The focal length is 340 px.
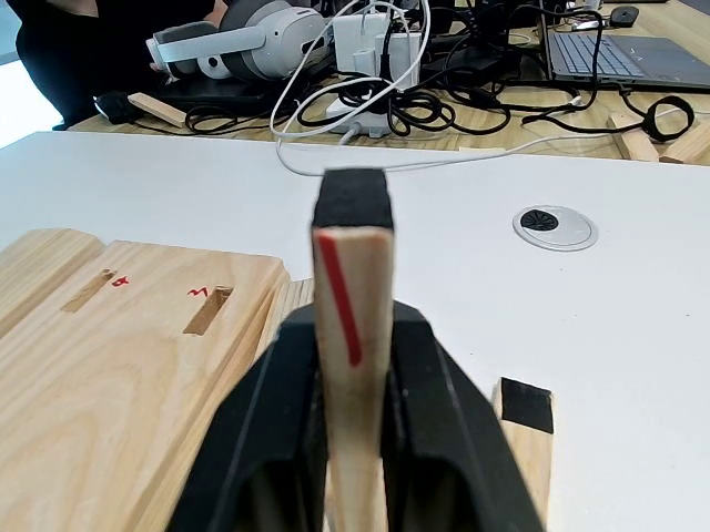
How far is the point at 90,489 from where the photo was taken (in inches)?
5.15

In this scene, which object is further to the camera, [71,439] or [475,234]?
[475,234]

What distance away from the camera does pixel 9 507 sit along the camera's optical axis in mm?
128

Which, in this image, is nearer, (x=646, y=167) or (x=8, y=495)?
(x=8, y=495)

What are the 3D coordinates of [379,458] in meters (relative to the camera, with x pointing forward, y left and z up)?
(0.075, -0.006, -0.039)

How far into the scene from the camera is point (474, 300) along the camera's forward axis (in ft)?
0.709

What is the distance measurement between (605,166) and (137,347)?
0.404m

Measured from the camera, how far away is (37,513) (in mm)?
126

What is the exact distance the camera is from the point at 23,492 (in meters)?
0.131

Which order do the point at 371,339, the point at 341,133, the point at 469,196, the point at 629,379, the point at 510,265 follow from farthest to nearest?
the point at 341,133 → the point at 469,196 → the point at 510,265 → the point at 629,379 → the point at 371,339

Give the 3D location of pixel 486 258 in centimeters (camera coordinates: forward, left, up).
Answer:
(24.4, -9.6, 1.9)

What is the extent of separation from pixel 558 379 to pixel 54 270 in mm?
333

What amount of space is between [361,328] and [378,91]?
42.5 cm

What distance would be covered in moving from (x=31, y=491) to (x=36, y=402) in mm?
46

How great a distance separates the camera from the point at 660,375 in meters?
0.172

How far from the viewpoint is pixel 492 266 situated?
23.8cm

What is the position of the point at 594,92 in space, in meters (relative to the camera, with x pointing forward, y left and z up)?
(0.459, -0.328, 0.264)

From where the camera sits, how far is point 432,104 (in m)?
0.403

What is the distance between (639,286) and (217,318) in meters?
0.260

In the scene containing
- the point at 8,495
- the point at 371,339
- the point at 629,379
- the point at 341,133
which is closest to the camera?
the point at 371,339

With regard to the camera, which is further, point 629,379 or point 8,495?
point 629,379

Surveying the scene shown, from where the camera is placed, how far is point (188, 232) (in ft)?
0.982

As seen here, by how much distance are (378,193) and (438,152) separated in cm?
34.2
